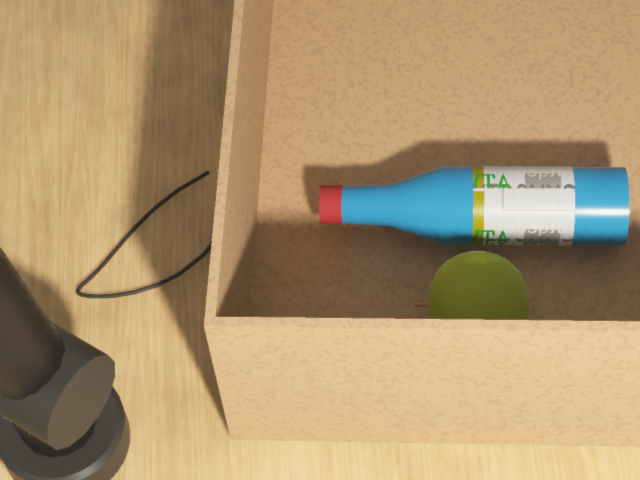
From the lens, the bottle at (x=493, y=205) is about 1133 mm away.
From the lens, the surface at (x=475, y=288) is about 1069 mm away.
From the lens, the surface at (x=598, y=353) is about 971 mm away.
